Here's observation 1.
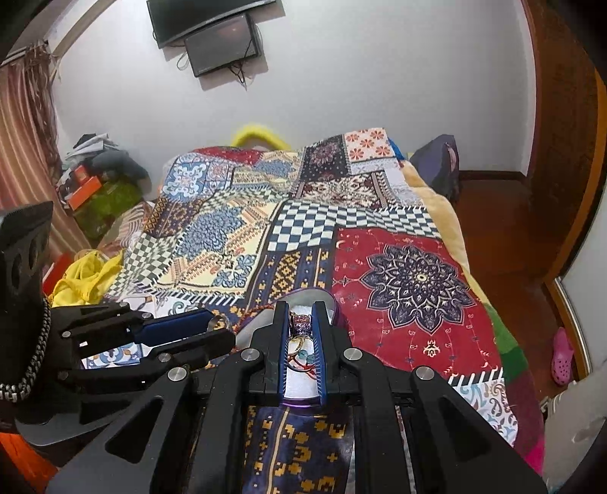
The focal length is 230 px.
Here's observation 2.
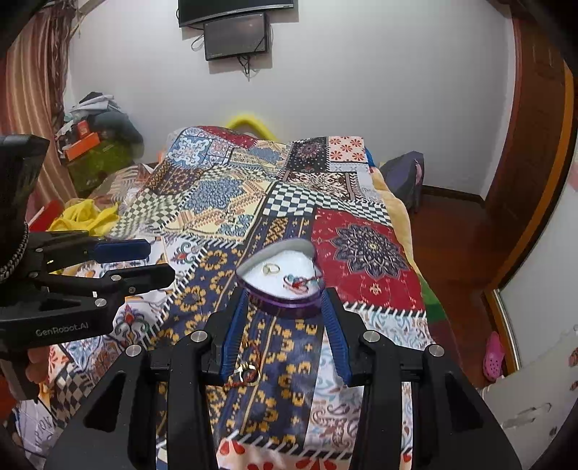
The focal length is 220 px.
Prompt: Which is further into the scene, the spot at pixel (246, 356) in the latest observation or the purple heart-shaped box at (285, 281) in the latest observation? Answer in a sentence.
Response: The more distant is the purple heart-shaped box at (285, 281) in the latest observation.

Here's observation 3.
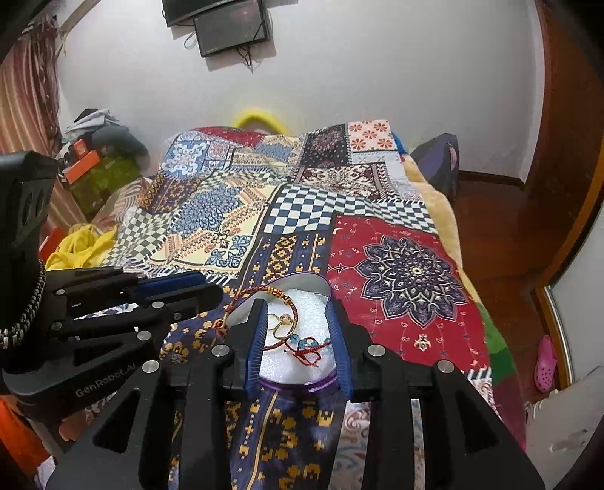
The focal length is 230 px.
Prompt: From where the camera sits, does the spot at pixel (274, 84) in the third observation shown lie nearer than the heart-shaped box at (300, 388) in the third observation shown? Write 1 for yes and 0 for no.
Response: 0

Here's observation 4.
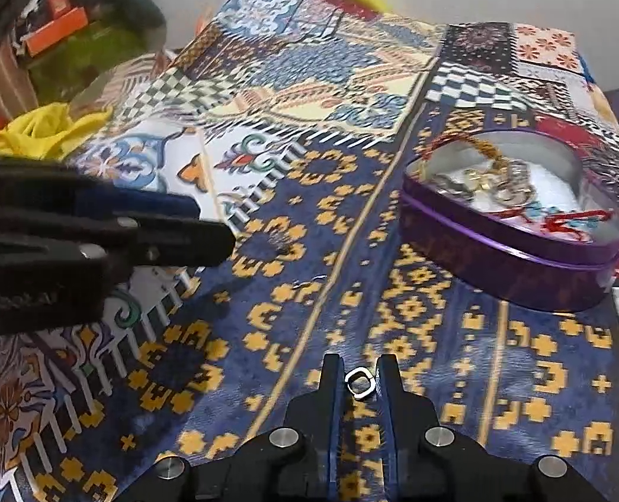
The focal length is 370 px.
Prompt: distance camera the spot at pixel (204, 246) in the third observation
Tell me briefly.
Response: 0.300 meters.

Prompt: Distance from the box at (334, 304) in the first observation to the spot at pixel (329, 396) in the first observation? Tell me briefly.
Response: Roughly 0.113 meters in a straight line.

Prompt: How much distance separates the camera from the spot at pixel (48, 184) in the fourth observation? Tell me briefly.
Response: 0.115 meters from the camera.

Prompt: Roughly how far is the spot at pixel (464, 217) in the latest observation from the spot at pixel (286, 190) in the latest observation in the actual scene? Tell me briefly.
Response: Straight line: 0.107 meters.

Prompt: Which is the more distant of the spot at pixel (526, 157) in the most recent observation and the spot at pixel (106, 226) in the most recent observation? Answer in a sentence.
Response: The spot at pixel (526, 157) in the most recent observation lies farther out.

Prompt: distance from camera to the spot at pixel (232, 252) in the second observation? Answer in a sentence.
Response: I'd say 0.323 meters.

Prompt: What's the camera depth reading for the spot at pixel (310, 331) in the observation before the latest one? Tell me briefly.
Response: Roughly 0.167 meters from the viewpoint.

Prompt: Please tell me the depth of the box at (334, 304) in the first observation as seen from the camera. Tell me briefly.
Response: Roughly 0.177 meters.

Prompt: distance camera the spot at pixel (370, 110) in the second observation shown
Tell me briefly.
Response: Roughly 1.178 meters.

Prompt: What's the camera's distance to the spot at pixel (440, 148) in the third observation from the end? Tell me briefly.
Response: About 1.240 meters.

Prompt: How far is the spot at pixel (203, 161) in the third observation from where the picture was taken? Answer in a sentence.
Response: That's 0.566 meters.

